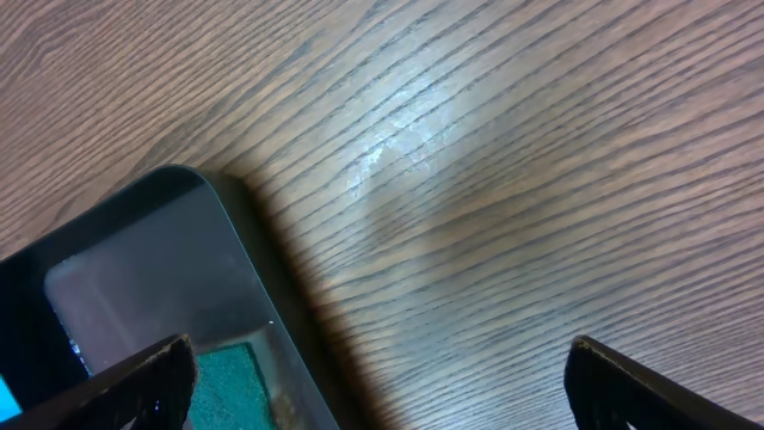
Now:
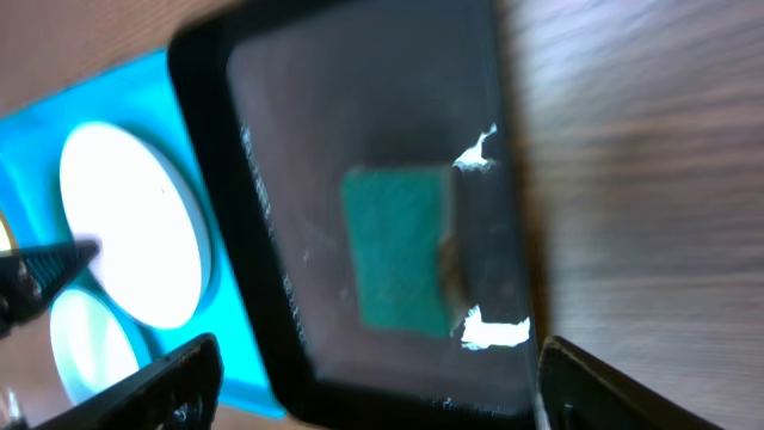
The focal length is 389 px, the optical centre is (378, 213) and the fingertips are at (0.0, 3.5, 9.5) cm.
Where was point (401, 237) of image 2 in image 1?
[237, 406]
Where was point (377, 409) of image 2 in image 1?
out of view
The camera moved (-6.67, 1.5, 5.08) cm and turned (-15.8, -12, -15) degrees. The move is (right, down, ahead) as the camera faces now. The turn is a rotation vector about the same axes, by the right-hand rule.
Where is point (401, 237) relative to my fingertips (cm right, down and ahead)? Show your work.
In image 1: (237, 406)
Lens distortion: small
With the camera's turn undone = (237, 406) rotated by (15.8, 12, 15) degrees = (305, 253)
Disparity in x = 305 − 401 = -96 px
Pixels from centre = 305 − 378 = -73 px
Depth = (focal length × move right − pixels from centre × move ahead) ÷ disparity = (389 × (-6.67) − (-73) × 5.08) ÷ (-96) = (-2594.63 − (-370.84)) ÷ (-96) = -2223.79 ÷ (-96) = 23.2 cm
Right of the camera = (x − centre x) × depth ÷ focal length = (401 − 378) × 23.2 ÷ 389 = 1.4 cm
Down from the camera = (y − centre y) × depth ÷ focal length = (237 − 213) × 23.2 ÷ 389 = 1.4 cm
From the fingertips = (right, down, depth) − fingertips = (1.4, 1.4, 23.2) − (0.0, 3.5, 9.5) = (1.4, -2.1, 13.7) cm
Between the fingers? no
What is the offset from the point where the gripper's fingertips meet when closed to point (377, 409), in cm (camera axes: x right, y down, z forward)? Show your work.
In image 1: out of view, so can't triangulate
Depth ≈ 27.8 cm
Right of the camera = (x − centre x) × depth ÷ focal length = (377 − 378) × 27.8 ÷ 389 = -0.1 cm
Down from the camera = (y − centre y) × depth ÷ focal length = (409 − 213) × 27.8 ÷ 389 = 14.0 cm
From the fingertips = (right, down, depth) − fingertips = (-0.1, 14.0, 27.8) − (0.0, 3.5, 9.5) = (-0.1, 10.5, 18.3) cm
Between the fingers? no
